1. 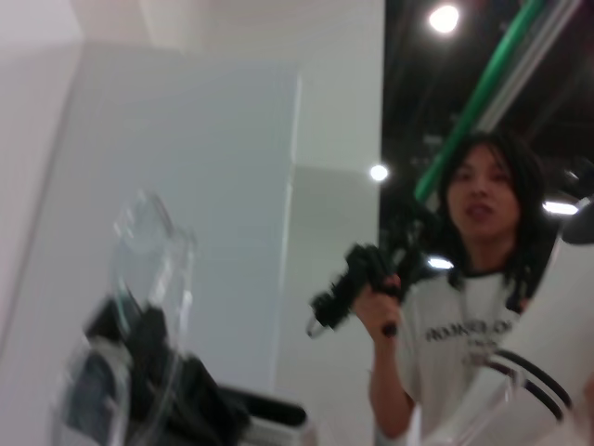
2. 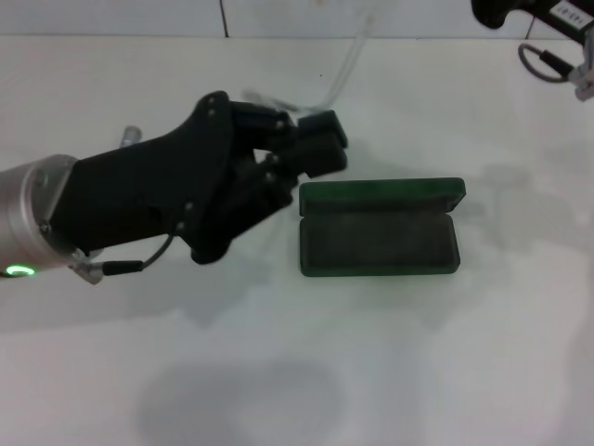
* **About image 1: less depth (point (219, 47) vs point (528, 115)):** Point (219, 47)
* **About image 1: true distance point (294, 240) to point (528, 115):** 2.52 m
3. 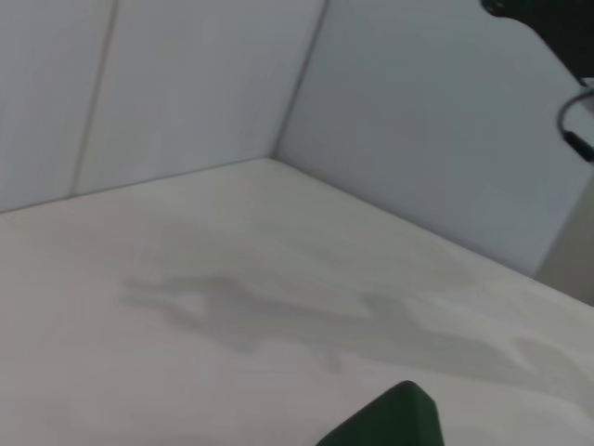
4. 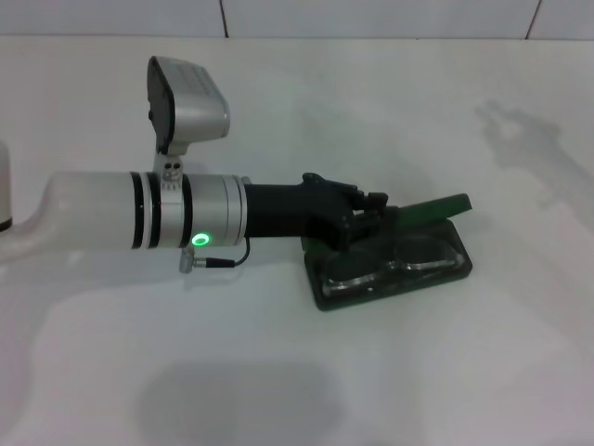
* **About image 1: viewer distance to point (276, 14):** 2.32 m
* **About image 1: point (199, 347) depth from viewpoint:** 0.82 m
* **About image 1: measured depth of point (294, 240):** 1.95 m
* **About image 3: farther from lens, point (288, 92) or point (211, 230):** Point (288, 92)
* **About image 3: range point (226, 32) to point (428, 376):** 0.36 m
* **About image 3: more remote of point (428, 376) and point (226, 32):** Point (226, 32)
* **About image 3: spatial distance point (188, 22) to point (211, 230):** 0.18 m
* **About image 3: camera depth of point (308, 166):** 0.80 m
